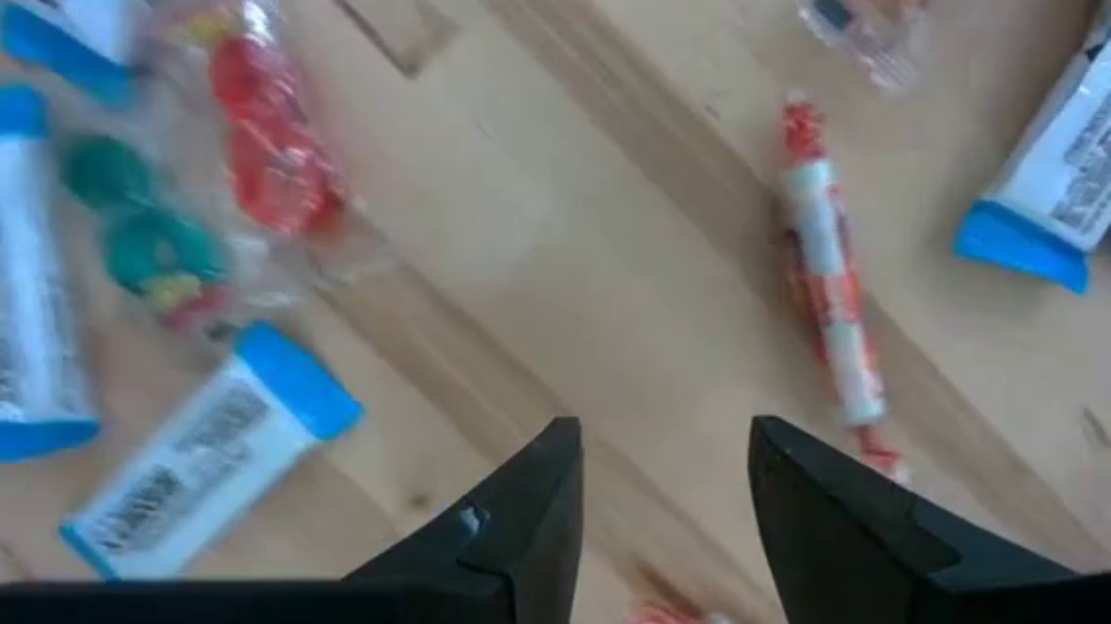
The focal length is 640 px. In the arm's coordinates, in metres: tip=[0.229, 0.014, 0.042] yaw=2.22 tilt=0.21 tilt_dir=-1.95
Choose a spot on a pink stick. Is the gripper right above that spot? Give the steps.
Pink stick: pixel (828, 288)
Spot straight below the gripper: (688, 378)
Error right in the image ≈ 0.032 m
Error up in the image ≈ 0.025 m
Image right, in the arm's axes = (cos(yaw), sin(yaw)) = (cos(2.22), sin(2.22)) = (-0.605, 0.797)
Image up, in the arm's axes = (-sin(yaw), cos(yaw)) = (-0.797, -0.605)
Move = error right × image right + error up × image up = 0.032 × (-0.605, 0.797) + 0.025 × (-0.797, -0.605) = (-0.039, 0.010) m
Goal = tip + move = (0.229, 0.014) + (-0.039, 0.010) = (0.190, 0.024) m
Distance to move = √((-0.039)² + 0.010²) = 0.040 m
Lined up (within 0.02 m)? 0.040 ≥ 0.02, so no
